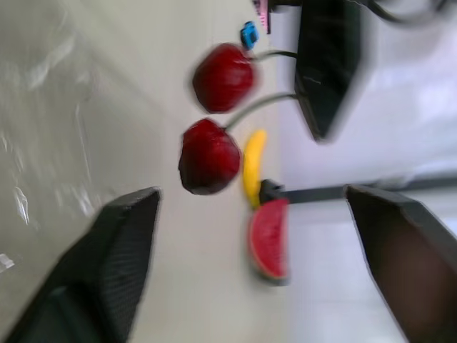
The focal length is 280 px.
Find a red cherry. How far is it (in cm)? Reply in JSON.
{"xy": [210, 160], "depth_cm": 9.8}
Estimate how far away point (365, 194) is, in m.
0.088
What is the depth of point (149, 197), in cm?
9.7
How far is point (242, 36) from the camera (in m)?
0.613
